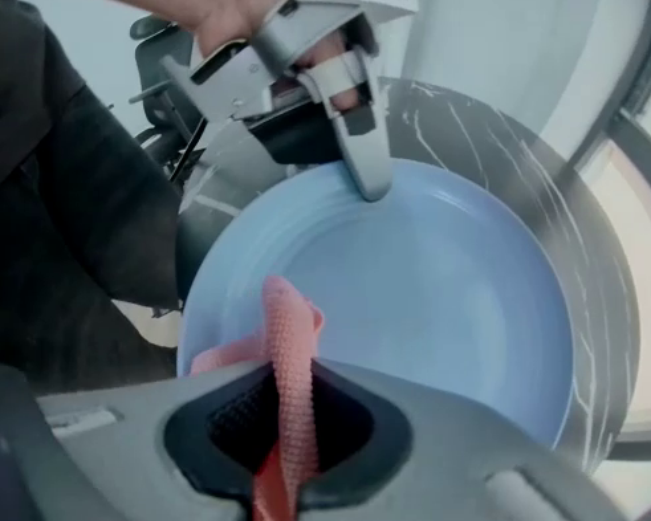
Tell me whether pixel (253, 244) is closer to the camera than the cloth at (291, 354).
nope
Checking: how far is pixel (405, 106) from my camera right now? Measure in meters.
0.300
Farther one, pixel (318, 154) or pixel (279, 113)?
pixel (318, 154)
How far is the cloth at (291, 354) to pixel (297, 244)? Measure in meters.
0.082
